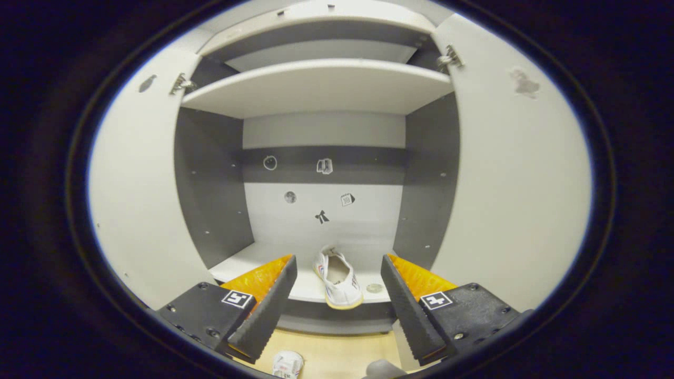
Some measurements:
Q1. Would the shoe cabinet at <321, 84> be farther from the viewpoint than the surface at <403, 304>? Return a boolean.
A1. True

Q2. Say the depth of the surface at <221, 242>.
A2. The depth is 14.2 inches.

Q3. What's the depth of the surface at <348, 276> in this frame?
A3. The surface at <348, 276> sits about 10.4 inches away.

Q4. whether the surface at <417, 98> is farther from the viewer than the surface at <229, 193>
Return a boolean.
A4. False

